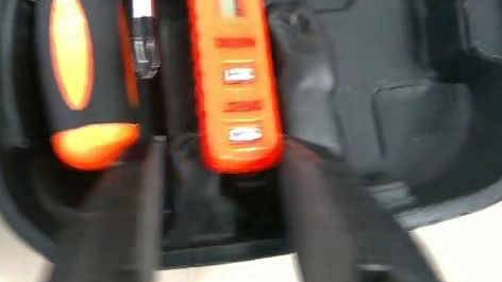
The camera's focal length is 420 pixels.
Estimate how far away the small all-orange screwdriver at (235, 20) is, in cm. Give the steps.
Real span ~ 1.8 cm
Edges: (190, 25), (266, 17)
Apparent span = sqrt((266 - 190)**2 + (25 - 17)**2) = 76 px
Distance from the camera = focal length * real span / apparent span = 420 * 1.8 / 76 = 9.9 cm
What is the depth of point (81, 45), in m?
0.10
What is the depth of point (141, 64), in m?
0.10
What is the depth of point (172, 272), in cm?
11.5
